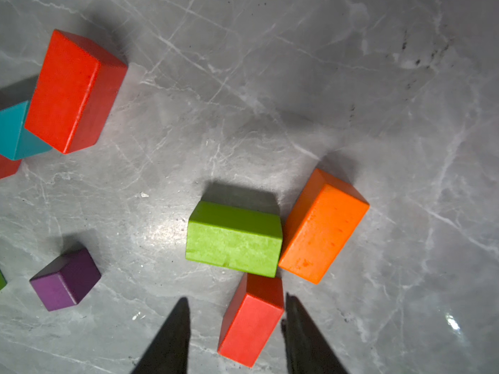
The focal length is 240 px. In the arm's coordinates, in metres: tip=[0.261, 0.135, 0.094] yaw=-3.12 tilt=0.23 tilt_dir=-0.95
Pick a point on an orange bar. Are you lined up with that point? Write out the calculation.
Orange bar: at (322, 225)
Where the gripper would land: (240, 234)
Error right in the picture ≈ 0.049 m
Error up in the picture ≈ 0.009 m
Picture right, in the arm's axes = (cos(yaw), sin(yaw)) = (cos(-3.12), sin(-3.12)) = (-1.000, -0.022)
Picture up, in the arm's axes = (-sin(yaw), cos(yaw)) = (0.022, -1.000)
Move = error right · picture right + error up · picture up = 0.049 · (-1.000, -0.022) + 0.009 · (0.022, -1.000) = (-0.049, -0.010) m
Goal = tip + move = (0.261, 0.135) + (-0.049, -0.010) = (0.212, 0.125) m
Length of the move = √((-0.049)² + (-0.010)²) = 0.050 m
Lined up (within 0.02 m)? 0.050 ≥ 0.02, so no
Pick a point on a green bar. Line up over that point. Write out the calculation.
Green bar: at (234, 240)
Where the gripper would land: (240, 234)
Error right in the picture ≈ -0.004 m
Error up in the picture ≈ -0.004 m
Picture right, in the arm's axes = (cos(yaw), sin(yaw)) = (cos(-3.12), sin(-3.12)) = (-1.000, -0.022)
Picture up, in the arm's axes = (-sin(yaw), cos(yaw)) = (0.022, -1.000)
Move = error right · picture right + error up · picture up = -0.004 · (-1.000, -0.022) + (-0.004) · (0.022, -1.000) = (0.004, 0.004) m
Goal = tip + move = (0.261, 0.135) + (0.004, 0.004) = (0.265, 0.139) m
Length of the move = √(0.004² + 0.004²) = 0.006 m
Lined up to begin with (within 0.02 m)? 0.006 < 0.02, so yes
